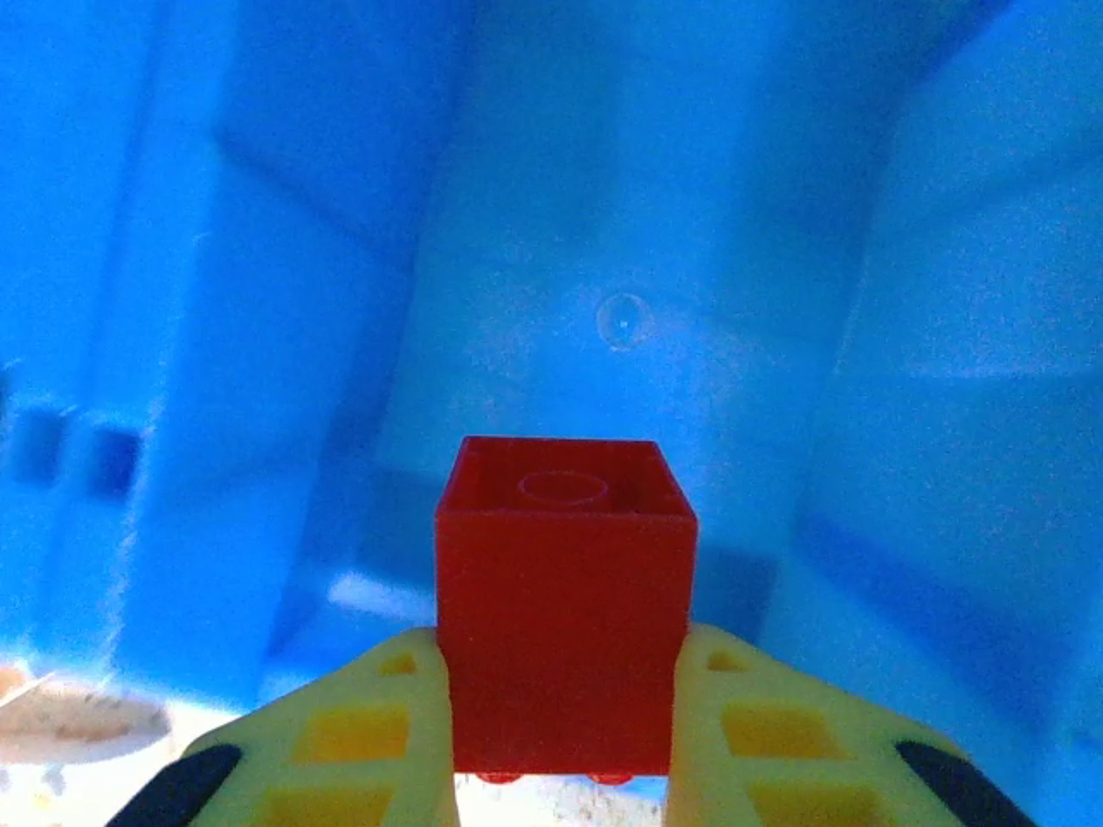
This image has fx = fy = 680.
- What width must the gripper clear to close on the red lego brick? Report lengths in cm. Reply in plain English.
- The span of the red lego brick from edge to edge is 3.1 cm.
- Roughly how long would you say the red lego brick is? Report lengths in cm. Reply in plain English.
- The length of the red lego brick is about 4.7 cm.
